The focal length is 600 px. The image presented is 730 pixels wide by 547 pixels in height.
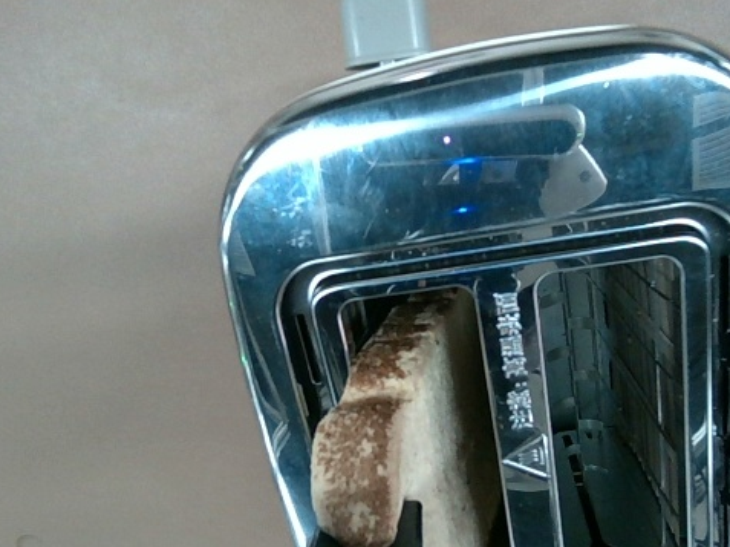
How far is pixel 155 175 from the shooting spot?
1.145 ft

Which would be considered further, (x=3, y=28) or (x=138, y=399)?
(x=138, y=399)

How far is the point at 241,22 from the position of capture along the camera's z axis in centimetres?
32.0

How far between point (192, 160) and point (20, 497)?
28.1cm

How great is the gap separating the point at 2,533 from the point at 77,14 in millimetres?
364

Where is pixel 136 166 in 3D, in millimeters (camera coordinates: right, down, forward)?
(-128, -60, 349)

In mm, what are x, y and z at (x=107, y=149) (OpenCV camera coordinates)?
(-144, -69, 349)

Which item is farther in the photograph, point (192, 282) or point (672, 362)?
point (192, 282)

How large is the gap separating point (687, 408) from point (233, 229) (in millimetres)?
132

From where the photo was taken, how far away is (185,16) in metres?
0.323

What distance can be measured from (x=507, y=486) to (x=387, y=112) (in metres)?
0.109

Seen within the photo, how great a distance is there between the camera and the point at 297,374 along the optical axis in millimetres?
165

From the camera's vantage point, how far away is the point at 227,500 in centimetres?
40.4

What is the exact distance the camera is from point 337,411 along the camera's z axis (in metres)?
0.150

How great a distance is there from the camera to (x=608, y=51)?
0.435 ft

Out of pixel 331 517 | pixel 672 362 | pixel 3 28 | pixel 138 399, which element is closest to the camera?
pixel 331 517

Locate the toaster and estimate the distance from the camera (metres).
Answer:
(528, 167), 0.139 metres

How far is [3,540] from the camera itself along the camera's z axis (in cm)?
44.3
